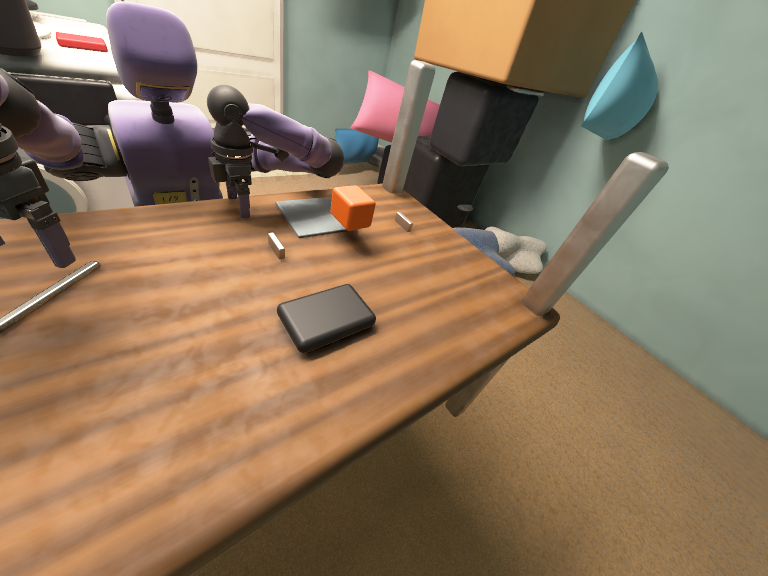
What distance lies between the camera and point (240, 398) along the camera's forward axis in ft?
1.20

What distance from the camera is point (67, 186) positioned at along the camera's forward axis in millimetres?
1124

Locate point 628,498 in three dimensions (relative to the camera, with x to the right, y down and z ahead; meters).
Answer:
(0.976, 0.840, 1.229)

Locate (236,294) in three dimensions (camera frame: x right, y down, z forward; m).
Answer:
(-0.229, 0.010, 0.478)

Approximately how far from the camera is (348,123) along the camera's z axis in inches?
126.89

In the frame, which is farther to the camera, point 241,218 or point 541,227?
point 541,227

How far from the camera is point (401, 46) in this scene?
285.0 cm

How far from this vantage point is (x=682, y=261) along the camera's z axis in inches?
66.95

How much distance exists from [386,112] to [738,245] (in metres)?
2.07

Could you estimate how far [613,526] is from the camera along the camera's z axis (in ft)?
3.74

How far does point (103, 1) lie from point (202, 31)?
0.51m

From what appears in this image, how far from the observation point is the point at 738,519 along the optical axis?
4.155 feet

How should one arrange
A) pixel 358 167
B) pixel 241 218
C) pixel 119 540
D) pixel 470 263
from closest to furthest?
1. pixel 119 540
2. pixel 241 218
3. pixel 470 263
4. pixel 358 167

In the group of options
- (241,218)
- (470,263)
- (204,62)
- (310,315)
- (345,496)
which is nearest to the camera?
(310,315)

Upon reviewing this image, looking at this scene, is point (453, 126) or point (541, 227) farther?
point (541, 227)

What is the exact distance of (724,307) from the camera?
63.66 inches

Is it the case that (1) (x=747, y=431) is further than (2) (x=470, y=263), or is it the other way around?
(1) (x=747, y=431)

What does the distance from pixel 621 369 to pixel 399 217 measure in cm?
179.5

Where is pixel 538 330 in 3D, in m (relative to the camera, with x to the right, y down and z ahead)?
(0.292, 0.080, 0.583)

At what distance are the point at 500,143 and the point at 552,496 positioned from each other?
1.79 m

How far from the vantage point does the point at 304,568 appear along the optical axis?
876mm

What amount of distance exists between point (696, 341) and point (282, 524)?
2.26 meters

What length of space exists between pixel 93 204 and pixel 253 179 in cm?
131.6
